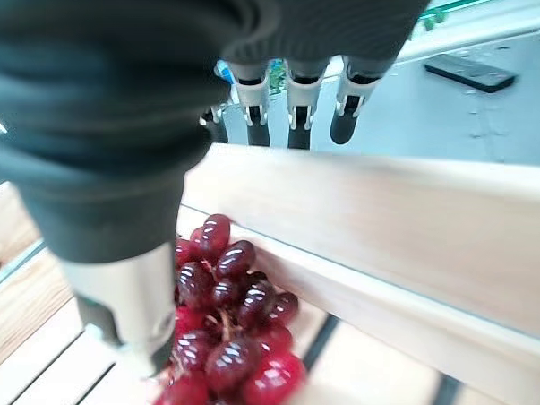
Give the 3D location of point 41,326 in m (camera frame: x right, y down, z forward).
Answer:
(-0.219, 0.119, 0.260)

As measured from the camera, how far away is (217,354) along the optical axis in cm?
14.1

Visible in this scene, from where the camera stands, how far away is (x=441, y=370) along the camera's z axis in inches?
5.36

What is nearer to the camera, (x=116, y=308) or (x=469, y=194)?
(x=116, y=308)

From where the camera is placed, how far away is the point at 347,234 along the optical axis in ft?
0.444

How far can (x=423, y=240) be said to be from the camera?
0.370 ft

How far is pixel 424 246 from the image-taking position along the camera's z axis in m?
0.114

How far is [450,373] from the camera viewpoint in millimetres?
134

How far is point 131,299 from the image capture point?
2.55 inches

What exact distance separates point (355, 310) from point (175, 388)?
9.9 centimetres

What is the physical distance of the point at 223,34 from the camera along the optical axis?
1.99 inches

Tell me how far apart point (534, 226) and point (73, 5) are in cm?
12.1

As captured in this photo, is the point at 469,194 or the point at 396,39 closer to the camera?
the point at 396,39

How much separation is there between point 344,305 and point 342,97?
0.377 ft

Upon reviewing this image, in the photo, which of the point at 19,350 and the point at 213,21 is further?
the point at 19,350

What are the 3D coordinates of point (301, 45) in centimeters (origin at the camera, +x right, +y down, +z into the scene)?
(0.7, -3.6, 6.8)

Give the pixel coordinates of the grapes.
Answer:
(226, 334)

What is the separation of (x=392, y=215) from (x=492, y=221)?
32 millimetres
